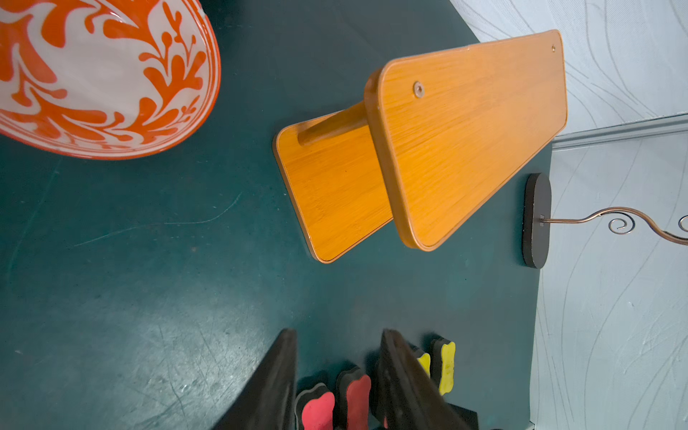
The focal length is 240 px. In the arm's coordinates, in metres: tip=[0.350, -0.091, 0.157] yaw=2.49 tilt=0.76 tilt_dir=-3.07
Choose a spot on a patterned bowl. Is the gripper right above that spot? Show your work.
Patterned bowl: at (111, 67)
Going straight down, the gripper lands at: (245, 270)
Offset right in the image ≈ -0.086 m
Offset up in the image ≈ 0.136 m
Image right, in the arm's axes = (cos(yaw), sin(yaw)) = (cos(2.49), sin(2.49)) = (-0.795, 0.606)
Image up, in the arm's axes = (-sin(yaw), cos(yaw)) = (-0.606, -0.795)
Move = offset right × image right + offset up × image up = -0.086 × (-0.795, 0.606) + 0.136 × (-0.606, -0.795) = (-0.014, -0.160) m
Goal = tip + move = (0.350, -0.091) + (-0.014, -0.160) = (0.336, -0.251) m
Length of the move = √((-0.014)² + (-0.160)²) = 0.161 m
Lined up (within 0.02 m)? 0.161 ≥ 0.02, so no
